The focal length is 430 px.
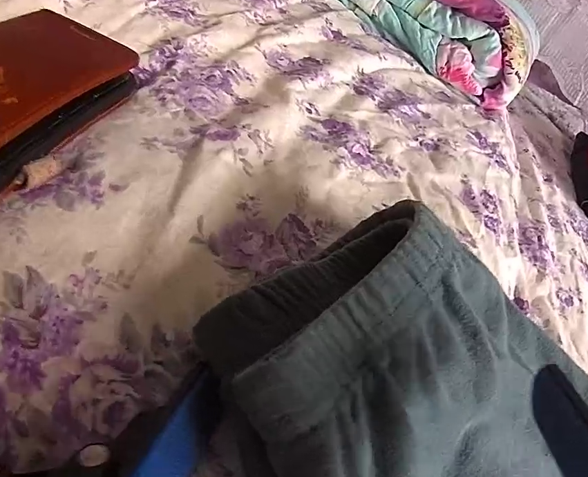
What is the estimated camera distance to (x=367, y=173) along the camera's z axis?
8.51 inches

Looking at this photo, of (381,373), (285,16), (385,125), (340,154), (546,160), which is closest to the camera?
(381,373)

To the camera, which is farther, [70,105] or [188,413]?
[70,105]

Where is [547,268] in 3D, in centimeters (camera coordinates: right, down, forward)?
(18.3, 2.1, 27.0)

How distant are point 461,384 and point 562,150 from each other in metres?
0.626

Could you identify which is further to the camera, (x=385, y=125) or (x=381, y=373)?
(x=385, y=125)

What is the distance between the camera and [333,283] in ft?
0.389

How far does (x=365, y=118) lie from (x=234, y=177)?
0.421ft

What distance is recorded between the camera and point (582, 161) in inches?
21.05

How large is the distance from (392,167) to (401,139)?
4.0 centimetres

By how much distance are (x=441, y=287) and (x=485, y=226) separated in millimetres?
133

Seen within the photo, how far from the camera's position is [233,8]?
0.280m

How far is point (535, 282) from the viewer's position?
253 mm

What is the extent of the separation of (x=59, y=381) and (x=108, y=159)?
0.275 ft

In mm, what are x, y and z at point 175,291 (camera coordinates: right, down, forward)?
(-35, 15, 121)

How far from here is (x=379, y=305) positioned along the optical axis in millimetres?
113

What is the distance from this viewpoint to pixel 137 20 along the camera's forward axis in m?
0.217

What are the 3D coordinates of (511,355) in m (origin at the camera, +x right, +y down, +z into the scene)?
(0.083, 0.046, 0.145)

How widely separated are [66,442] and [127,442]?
1.8 centimetres

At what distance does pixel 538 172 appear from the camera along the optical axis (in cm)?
41.3

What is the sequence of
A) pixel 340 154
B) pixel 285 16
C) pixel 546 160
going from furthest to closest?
pixel 546 160 > pixel 285 16 > pixel 340 154

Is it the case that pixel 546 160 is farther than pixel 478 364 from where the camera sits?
Yes

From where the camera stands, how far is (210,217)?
146 mm
